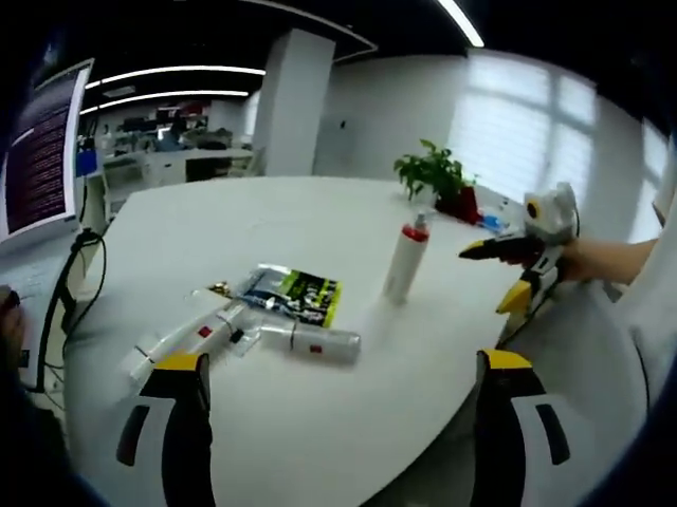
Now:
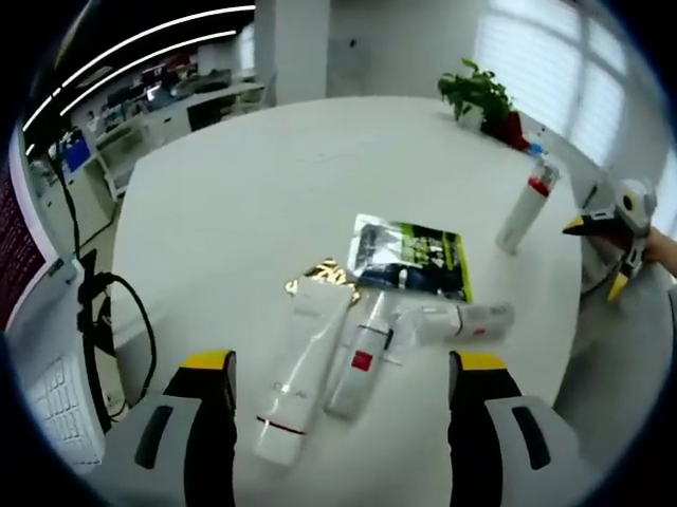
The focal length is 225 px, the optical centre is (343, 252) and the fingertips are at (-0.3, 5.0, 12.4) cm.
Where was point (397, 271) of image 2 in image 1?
[267, 297]
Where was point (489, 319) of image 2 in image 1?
[326, 340]
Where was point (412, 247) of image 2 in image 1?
[290, 285]
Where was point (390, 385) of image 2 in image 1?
[226, 366]
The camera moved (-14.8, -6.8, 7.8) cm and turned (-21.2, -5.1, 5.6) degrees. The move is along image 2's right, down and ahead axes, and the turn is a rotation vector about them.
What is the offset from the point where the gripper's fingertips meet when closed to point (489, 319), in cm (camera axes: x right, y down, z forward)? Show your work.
Match in image 1: (326, 340)
Lens distortion: too large to triangulate
Depth ≈ 19.5 cm
Right of the camera ≈ 15.5 cm
Down from the camera ≈ 7.1 cm
Offset = (right, down, depth) - fingertips = (15.5, 7.1, 19.5) - (-0.3, 5.0, 12.4) = (15.8, 2.1, 7.1) cm
Would the fingertips close on that exact spot? no
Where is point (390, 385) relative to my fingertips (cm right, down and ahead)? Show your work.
Match in image 1: (226, 366)
Lens distortion: too large to triangulate
Depth ≈ 18.1 cm
Right of the camera ≈ 4.4 cm
Down from the camera ≈ 12.4 cm
Offset = (right, down, depth) - fingertips = (4.4, 12.4, 18.1) - (-0.3, 5.0, 12.4) = (4.7, 7.4, 5.7) cm
Would the fingertips close on that exact spot? no
